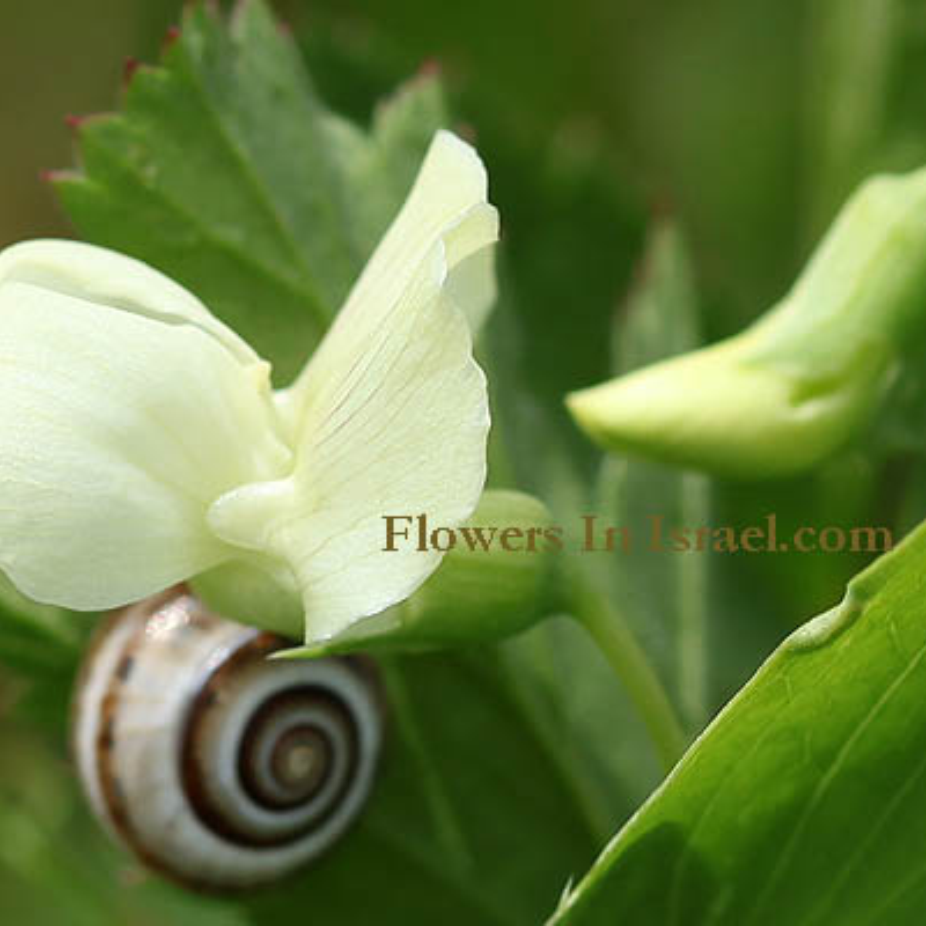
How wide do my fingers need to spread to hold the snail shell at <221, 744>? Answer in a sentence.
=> Width-wise, the snail shell at <221, 744> comes in at 0.012 m.
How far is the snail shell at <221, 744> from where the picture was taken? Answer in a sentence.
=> The estimated depth of the snail shell at <221, 744> from the camera is 0.099 m.
